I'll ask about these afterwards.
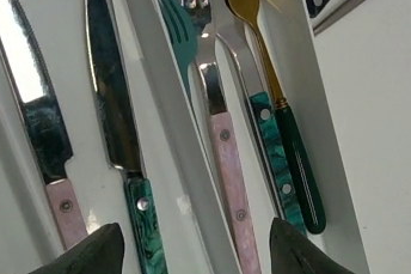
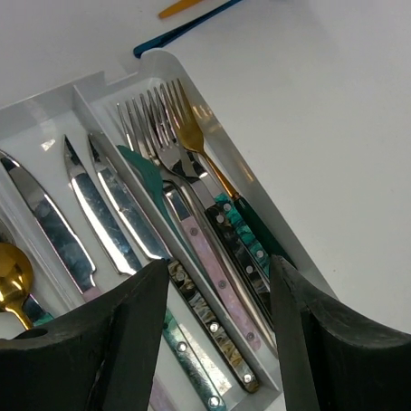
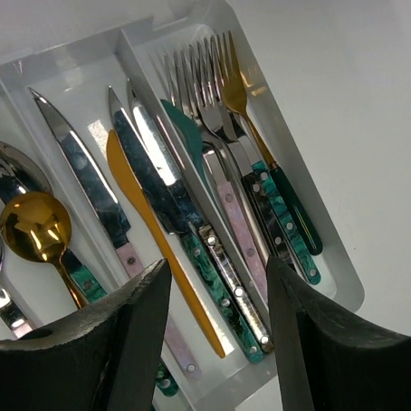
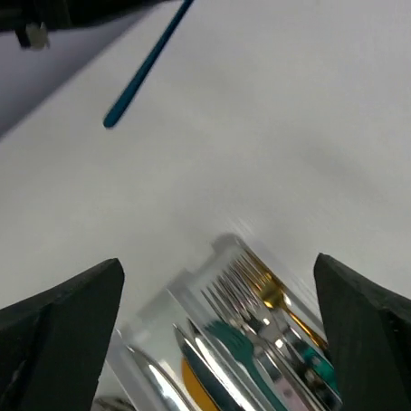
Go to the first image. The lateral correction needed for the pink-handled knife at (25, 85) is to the left.
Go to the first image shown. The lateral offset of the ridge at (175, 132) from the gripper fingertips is 1.4 centimetres left.
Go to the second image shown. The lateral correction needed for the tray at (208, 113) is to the left.
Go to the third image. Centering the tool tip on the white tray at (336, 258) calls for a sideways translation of 9.5 centimetres right.
